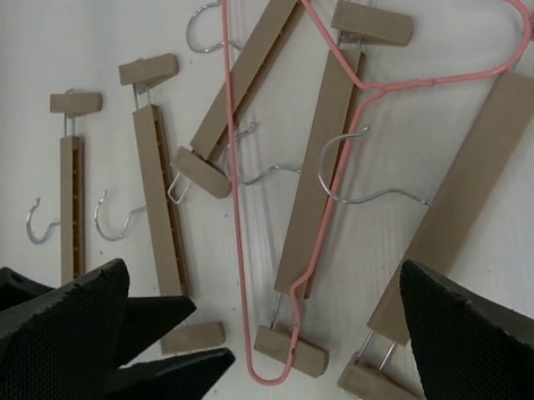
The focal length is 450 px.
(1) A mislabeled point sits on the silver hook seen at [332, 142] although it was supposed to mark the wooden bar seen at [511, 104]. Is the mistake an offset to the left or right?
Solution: left
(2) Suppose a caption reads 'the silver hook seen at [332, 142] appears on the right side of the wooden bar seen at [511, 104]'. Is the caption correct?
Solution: no
